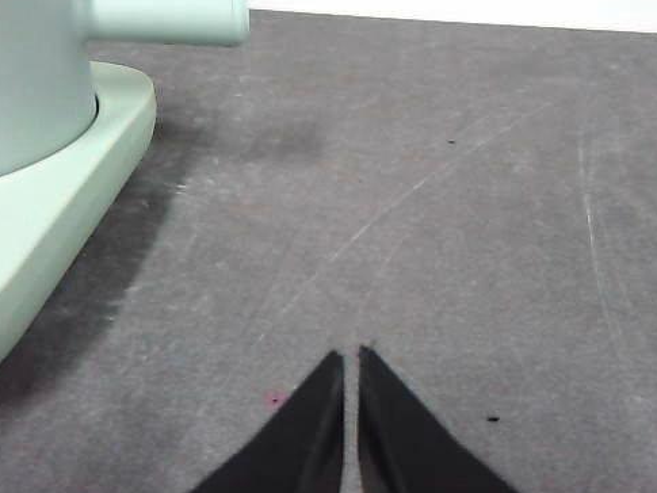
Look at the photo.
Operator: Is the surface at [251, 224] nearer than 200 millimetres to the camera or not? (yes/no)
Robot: No
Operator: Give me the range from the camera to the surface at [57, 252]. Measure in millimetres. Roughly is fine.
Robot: 263 millimetres
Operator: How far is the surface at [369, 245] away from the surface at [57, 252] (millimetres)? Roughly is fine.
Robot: 159 millimetres
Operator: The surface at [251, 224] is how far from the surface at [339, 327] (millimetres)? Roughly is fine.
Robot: 96 millimetres
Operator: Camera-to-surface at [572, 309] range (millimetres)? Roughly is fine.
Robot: 307 millimetres
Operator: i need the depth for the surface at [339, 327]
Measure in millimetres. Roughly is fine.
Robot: 291 millimetres
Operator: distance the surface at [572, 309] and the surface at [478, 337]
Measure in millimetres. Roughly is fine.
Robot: 56 millimetres
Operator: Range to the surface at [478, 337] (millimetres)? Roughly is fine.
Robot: 288 millimetres
